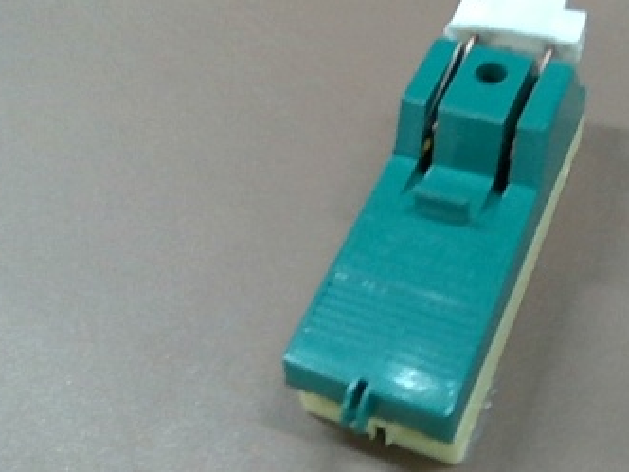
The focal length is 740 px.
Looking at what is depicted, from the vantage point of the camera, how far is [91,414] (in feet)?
0.684

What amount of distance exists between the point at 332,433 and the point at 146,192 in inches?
4.40

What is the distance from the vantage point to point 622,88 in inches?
9.81

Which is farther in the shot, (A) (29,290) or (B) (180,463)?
(A) (29,290)

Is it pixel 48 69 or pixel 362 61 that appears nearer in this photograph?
pixel 362 61

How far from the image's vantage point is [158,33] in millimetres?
313

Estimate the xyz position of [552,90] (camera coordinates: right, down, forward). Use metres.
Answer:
(0.062, -0.038, 0.187)

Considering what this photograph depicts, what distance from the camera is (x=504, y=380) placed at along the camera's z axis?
19.0cm

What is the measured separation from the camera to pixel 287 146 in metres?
0.259

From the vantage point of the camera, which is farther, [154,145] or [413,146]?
[154,145]

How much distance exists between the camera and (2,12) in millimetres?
341

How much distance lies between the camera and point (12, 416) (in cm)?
21.2

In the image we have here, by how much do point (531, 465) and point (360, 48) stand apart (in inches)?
6.85

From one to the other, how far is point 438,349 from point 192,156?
13.2cm

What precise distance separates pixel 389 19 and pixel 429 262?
0.147 meters

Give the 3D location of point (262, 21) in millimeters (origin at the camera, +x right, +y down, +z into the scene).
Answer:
(-21, -88, 307)

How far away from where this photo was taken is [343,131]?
25.9 centimetres
